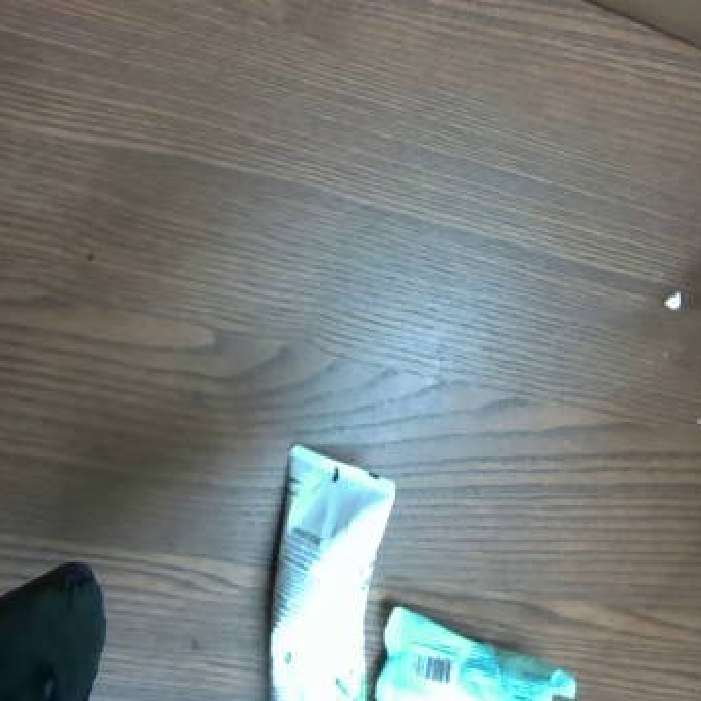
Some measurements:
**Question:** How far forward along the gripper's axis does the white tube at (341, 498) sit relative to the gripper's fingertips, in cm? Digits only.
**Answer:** 20.2

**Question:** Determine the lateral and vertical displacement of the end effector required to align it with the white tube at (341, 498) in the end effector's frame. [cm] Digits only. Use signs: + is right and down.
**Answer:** [-4.9, 13.4]

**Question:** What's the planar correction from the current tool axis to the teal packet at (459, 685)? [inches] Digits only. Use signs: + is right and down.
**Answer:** [0.5, 9.4]

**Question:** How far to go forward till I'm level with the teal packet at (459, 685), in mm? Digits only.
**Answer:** 175

